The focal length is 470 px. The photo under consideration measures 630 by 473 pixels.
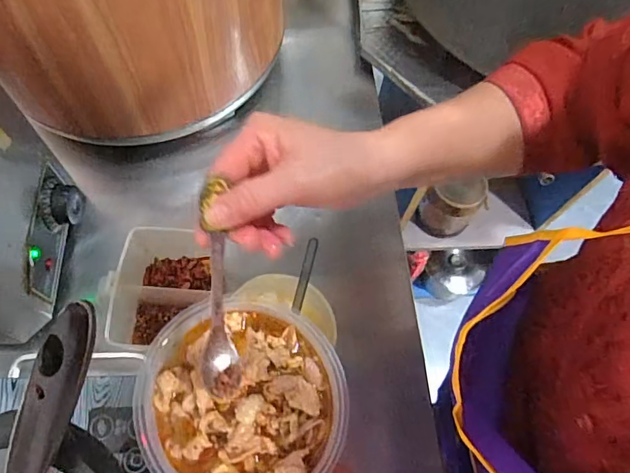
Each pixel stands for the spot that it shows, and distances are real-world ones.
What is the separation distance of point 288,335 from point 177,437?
104 millimetres

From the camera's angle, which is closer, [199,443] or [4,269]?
[199,443]

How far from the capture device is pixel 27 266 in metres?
0.431

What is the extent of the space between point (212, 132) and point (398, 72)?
0.258m

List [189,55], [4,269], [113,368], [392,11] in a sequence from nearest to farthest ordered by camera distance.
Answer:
[113,368] → [189,55] → [4,269] → [392,11]

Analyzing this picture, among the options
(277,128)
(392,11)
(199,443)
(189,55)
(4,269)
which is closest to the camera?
(277,128)

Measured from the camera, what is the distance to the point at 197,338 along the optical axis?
1.134ft

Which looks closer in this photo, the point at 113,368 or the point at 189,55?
the point at 113,368

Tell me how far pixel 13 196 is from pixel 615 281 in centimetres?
61.3

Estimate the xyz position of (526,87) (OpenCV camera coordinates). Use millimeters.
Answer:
(147, -104, 340)

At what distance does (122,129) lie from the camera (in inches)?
19.71

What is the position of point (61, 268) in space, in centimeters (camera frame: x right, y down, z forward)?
(-27.9, 3.5, 50.0)

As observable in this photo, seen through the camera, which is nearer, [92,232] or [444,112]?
[444,112]

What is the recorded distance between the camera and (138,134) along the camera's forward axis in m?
0.515

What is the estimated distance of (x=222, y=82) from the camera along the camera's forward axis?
52.0 centimetres

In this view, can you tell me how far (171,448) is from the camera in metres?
0.316

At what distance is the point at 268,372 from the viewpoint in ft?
1.112

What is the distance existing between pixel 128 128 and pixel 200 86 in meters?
0.091

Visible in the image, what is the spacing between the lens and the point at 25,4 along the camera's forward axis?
0.368 metres

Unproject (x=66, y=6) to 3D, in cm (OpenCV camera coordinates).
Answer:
(-20.2, -18.7, 37.2)

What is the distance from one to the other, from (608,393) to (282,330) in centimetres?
20.4

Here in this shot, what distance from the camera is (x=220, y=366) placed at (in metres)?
0.298

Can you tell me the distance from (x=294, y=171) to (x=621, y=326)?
0.190 metres
